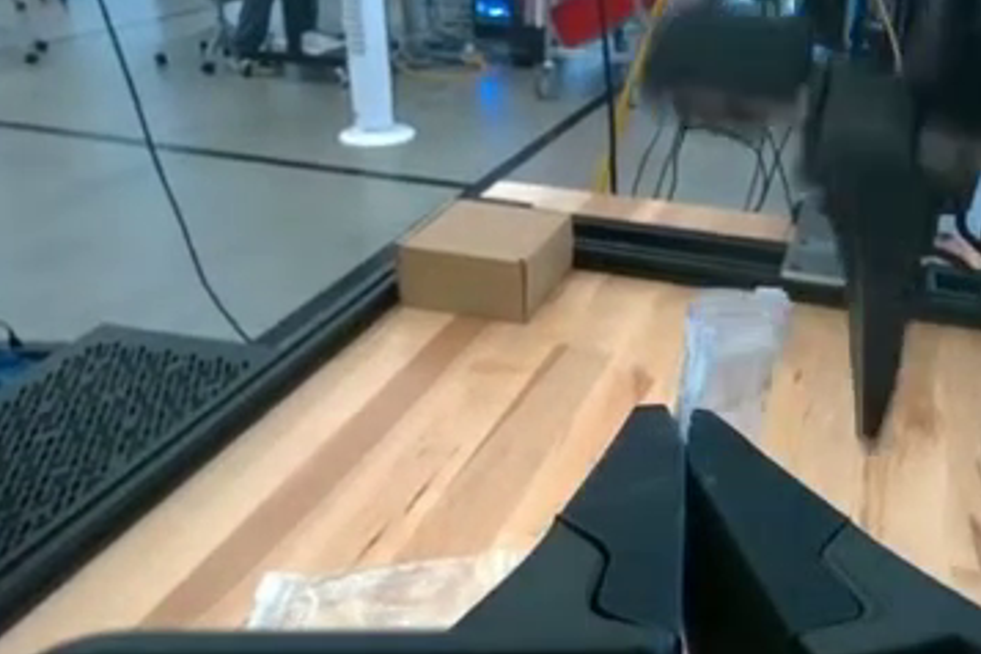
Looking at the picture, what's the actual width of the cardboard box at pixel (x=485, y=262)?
14 centimetres
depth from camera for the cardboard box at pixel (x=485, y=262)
66 centimetres
